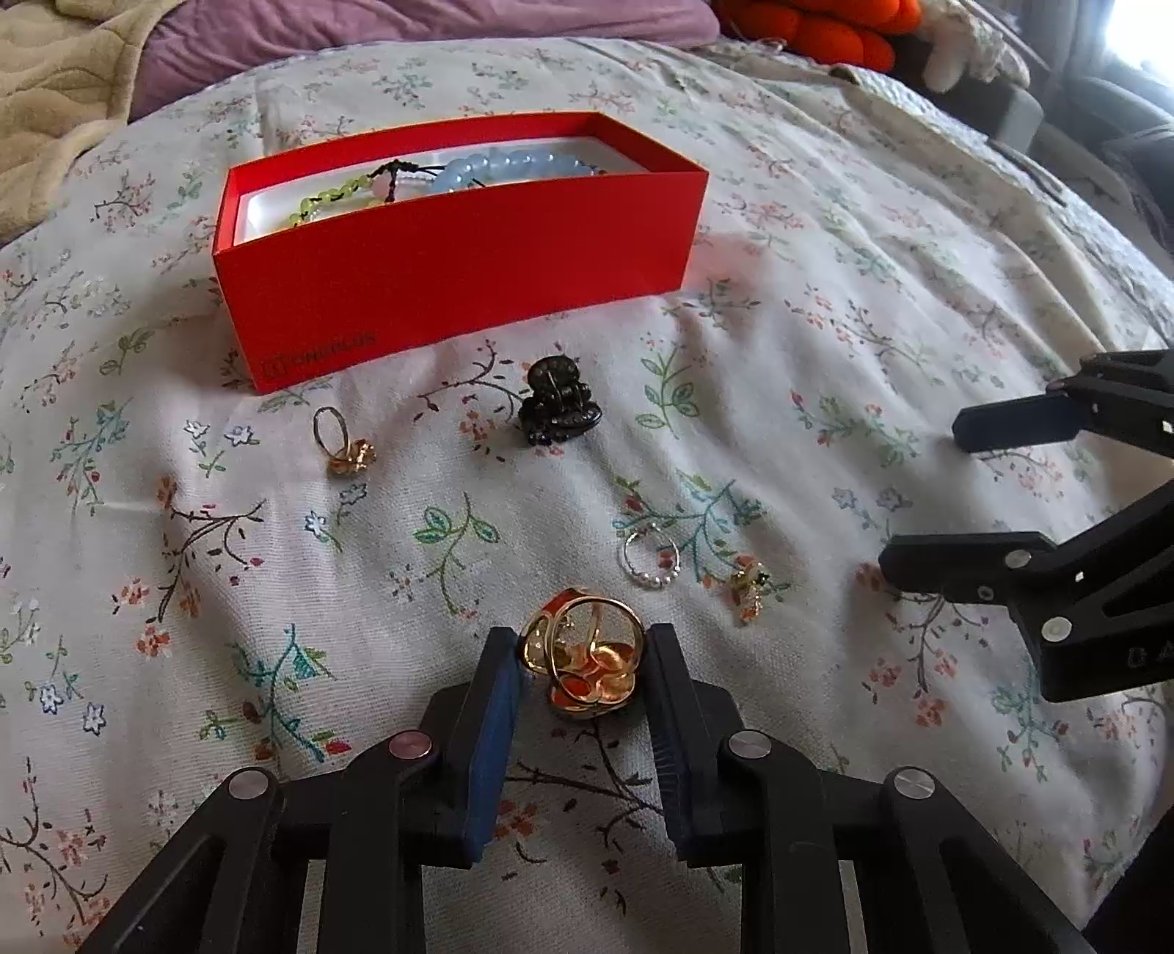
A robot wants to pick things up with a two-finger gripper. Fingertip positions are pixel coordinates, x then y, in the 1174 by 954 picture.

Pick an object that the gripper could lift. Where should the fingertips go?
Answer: [[492, 437], [611, 363]]

